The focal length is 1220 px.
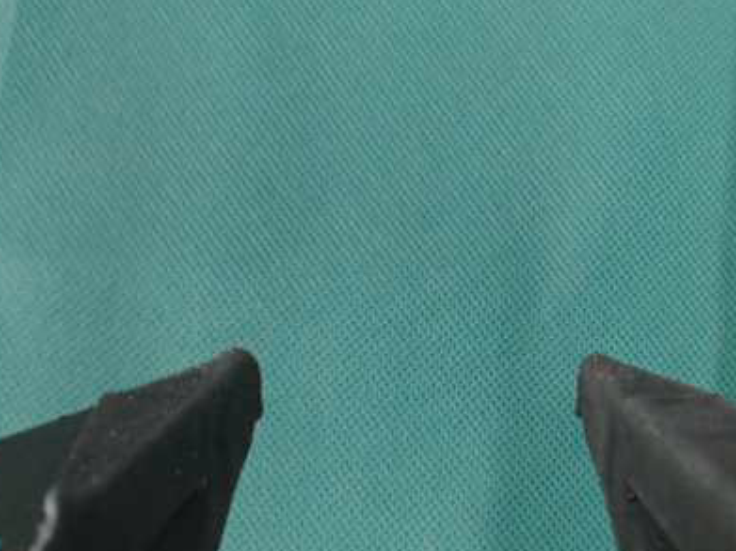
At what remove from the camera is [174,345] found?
233 mm

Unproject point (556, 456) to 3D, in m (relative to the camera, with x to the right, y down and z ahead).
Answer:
(0.036, 0.034, 0.229)

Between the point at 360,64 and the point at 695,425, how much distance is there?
0.146 metres

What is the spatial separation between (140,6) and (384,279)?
2.90 inches

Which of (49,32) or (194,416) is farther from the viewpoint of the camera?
(49,32)

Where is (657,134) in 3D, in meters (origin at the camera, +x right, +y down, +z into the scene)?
(0.058, -0.028, 0.245)

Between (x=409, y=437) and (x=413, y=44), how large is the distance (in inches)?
3.13

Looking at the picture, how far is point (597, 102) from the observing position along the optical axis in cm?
24.7

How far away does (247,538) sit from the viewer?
0.224 meters

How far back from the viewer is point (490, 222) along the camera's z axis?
24.0 cm

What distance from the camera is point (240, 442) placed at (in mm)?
152

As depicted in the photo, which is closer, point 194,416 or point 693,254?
point 194,416

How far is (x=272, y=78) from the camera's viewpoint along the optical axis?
0.247m

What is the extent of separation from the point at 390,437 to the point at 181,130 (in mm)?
73

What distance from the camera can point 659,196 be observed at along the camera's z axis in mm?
242

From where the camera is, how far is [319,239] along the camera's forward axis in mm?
238

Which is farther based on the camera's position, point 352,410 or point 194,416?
point 352,410

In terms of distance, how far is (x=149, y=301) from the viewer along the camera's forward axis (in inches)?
9.24

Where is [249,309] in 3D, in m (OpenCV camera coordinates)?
(-0.022, 0.006, 0.235)

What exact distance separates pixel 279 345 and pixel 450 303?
34 mm

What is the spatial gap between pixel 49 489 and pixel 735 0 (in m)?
0.199
